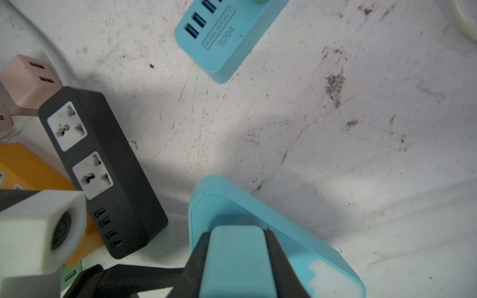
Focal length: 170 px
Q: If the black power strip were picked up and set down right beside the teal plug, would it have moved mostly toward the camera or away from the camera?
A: toward the camera
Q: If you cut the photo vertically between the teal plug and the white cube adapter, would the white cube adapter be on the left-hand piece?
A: yes
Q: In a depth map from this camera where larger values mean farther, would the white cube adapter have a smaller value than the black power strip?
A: yes
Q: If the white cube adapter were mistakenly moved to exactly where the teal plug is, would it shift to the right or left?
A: right
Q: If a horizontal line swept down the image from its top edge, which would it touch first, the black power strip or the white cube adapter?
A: the black power strip
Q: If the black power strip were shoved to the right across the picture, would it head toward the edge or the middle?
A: the middle
